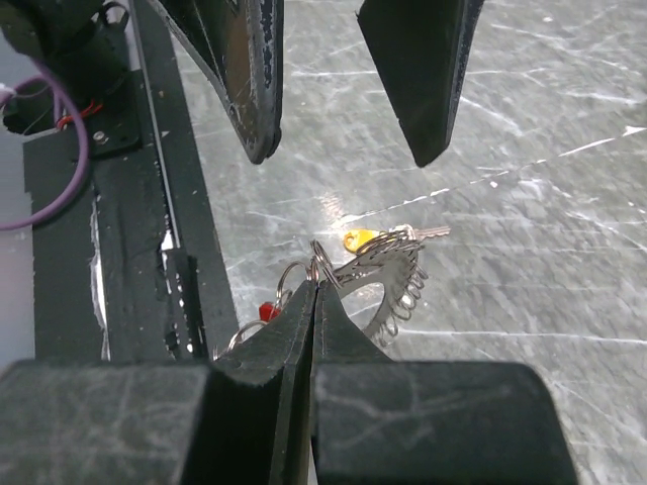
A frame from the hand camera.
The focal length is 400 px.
Out of the spot at <511, 132> and the spot at <42, 306>, which one is the farther away?
The spot at <511, 132>.
Out of the spot at <118, 297> and the spot at <555, 440>, which one is the farther away?
The spot at <118, 297>.
Out of the spot at <194, 160> and the spot at <485, 327>, which one is the farther away?
The spot at <194, 160>.
Report the depth value at the spot at <471, 80>.
16.8 in.
